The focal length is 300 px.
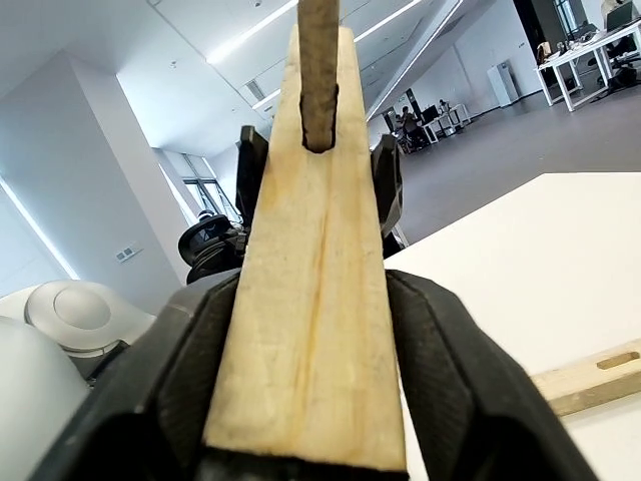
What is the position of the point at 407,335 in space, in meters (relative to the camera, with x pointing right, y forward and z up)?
(0.022, 0.076, -0.019)

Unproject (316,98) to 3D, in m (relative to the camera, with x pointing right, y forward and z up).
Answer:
(-0.001, 0.096, 0.050)

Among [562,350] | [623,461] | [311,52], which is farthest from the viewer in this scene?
[562,350]

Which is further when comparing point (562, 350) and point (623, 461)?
point (562, 350)

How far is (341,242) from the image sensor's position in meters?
0.09

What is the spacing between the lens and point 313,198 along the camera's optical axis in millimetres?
97

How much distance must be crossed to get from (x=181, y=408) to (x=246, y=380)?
0.01 meters

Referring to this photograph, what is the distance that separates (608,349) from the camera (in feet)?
0.86

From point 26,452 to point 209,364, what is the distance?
0.10 meters

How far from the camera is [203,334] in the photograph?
66 mm

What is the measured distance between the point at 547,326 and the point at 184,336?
402 mm

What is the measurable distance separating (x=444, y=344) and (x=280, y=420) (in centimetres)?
3.6

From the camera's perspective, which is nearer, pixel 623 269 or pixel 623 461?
pixel 623 461

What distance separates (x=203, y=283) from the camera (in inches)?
3.17

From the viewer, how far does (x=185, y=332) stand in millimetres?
61

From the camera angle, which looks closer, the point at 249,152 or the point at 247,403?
the point at 247,403

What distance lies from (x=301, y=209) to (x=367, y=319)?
0.04 meters

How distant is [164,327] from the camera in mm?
63

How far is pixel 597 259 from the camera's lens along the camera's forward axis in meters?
0.39

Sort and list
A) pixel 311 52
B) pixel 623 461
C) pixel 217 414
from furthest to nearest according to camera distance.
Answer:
pixel 623 461 → pixel 311 52 → pixel 217 414

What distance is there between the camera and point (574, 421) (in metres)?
0.24

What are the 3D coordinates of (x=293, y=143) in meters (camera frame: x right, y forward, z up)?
(-0.009, 0.110, 0.041)
